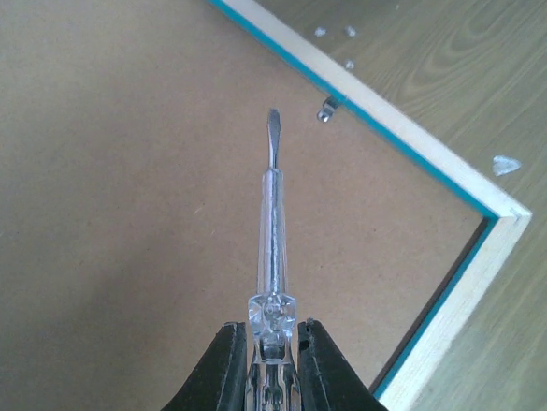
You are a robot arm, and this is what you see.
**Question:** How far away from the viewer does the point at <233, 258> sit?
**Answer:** 198 millimeters.

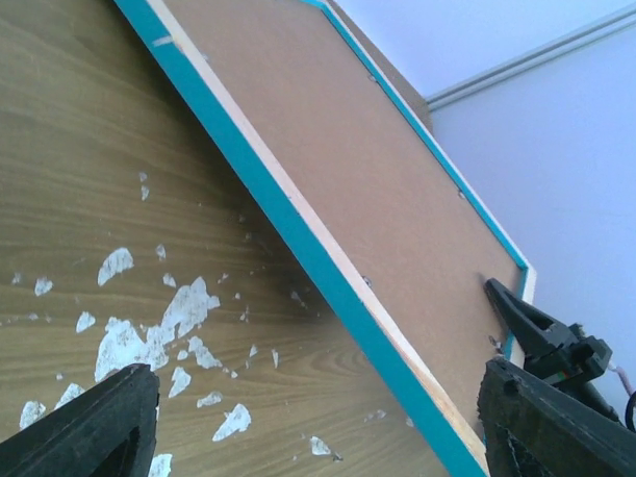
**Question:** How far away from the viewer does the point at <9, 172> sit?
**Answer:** 198 millimeters.

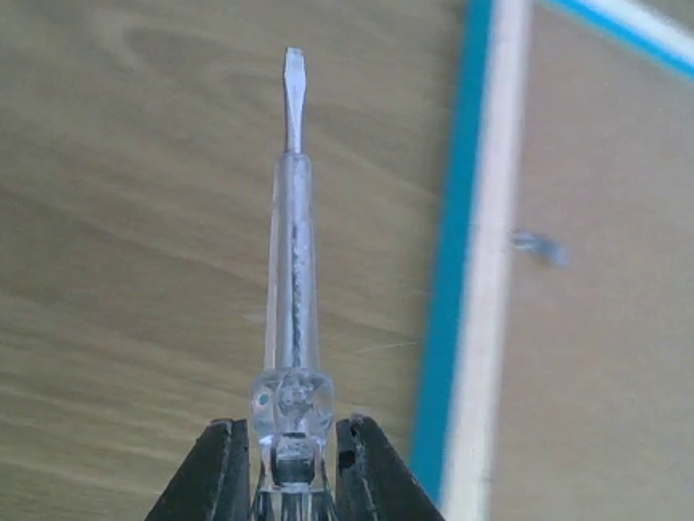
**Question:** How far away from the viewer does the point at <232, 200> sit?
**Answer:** 195 millimeters.

